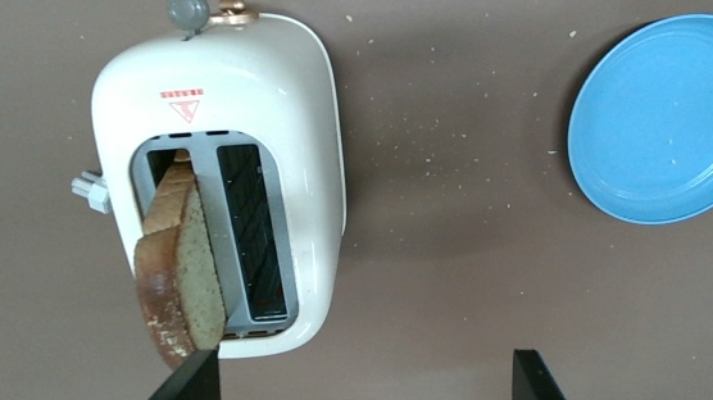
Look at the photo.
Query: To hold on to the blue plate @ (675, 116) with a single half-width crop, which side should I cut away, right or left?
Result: left
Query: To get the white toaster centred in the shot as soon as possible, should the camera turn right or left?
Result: left
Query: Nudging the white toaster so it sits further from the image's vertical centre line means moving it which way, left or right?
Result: left
